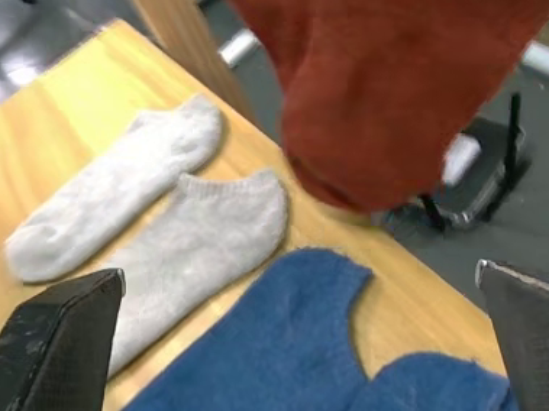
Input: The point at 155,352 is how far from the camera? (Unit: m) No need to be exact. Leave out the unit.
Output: 0.32
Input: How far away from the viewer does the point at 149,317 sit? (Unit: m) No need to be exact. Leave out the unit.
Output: 0.32
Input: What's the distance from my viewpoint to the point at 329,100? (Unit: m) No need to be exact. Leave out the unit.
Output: 0.25
